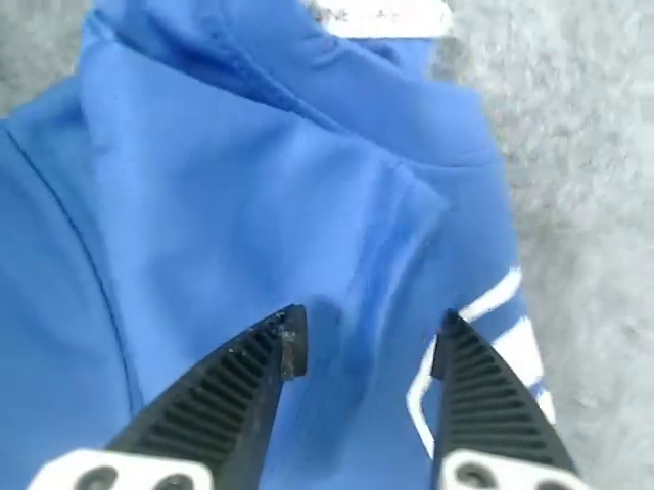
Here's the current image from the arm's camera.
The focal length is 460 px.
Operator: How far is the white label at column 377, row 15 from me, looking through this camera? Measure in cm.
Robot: The depth is 13.1 centimetres.
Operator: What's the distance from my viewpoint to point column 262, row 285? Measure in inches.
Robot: Looks like 5.2 inches.
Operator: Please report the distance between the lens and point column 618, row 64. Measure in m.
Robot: I'd estimate 0.145 metres.
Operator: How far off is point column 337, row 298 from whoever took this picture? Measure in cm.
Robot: Close to 13.4 centimetres.
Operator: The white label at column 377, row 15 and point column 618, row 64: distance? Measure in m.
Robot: Roughly 0.079 metres in a straight line.
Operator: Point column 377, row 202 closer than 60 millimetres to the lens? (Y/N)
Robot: N.
